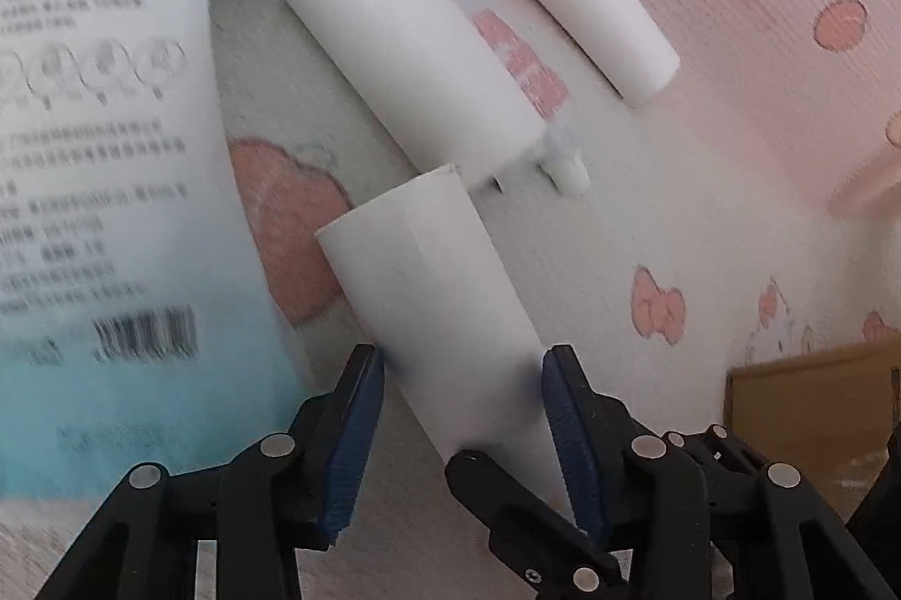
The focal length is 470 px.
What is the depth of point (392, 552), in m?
0.123
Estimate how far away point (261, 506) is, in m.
0.061
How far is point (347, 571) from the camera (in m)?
0.113
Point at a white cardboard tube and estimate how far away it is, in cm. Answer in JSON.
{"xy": [438, 300], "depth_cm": 11.0}
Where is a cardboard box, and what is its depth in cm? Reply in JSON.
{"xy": [860, 387], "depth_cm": 18.4}
